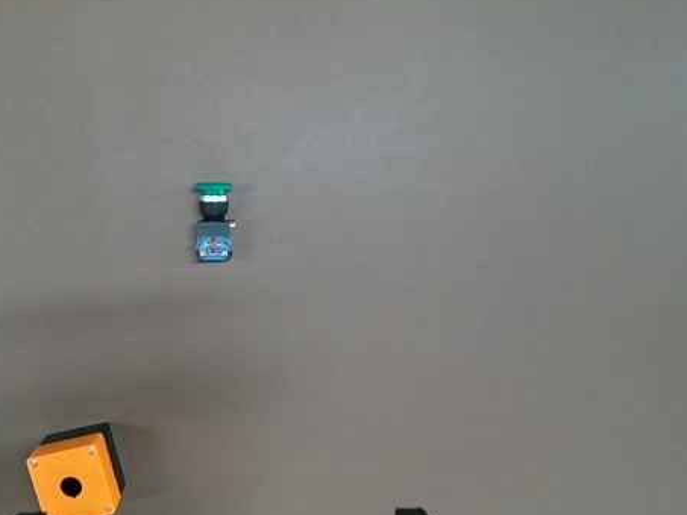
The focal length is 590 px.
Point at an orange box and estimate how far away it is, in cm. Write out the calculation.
Location: (73, 467)
Endpoints: (33, 486), (120, 465)
Span in the image = sqrt((120 - 33)**2 + (486 - 465)**2) = 89 px
Actual span ~ 8.8 cm
Depth = focal length * actual span / span in the image = 590 * 8.8 / 89 = 58.3 cm
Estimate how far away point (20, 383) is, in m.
0.63
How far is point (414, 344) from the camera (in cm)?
63.8
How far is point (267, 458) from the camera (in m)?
0.66
